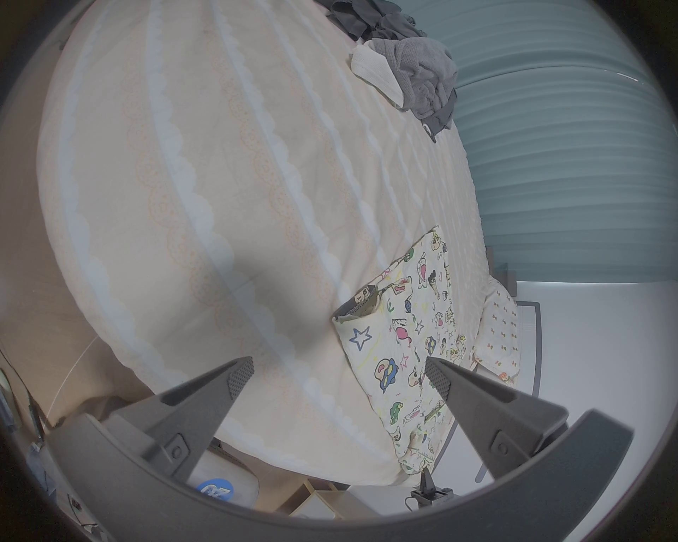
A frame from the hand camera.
how far away is the spot at pixel column 388, row 275 from the camera in this shot
Round it. -> 22 cm from the camera.
does the spot at pixel column 429, row 143 sit closer to the lens than the spot at pixel column 411, row 366 does
Yes or no? -> No
depth of the spot at pixel column 427, row 219
Round it. -> 33 cm.
Depth estimate for the spot at pixel column 476, row 181, please. Round it. -> 108 cm or so.
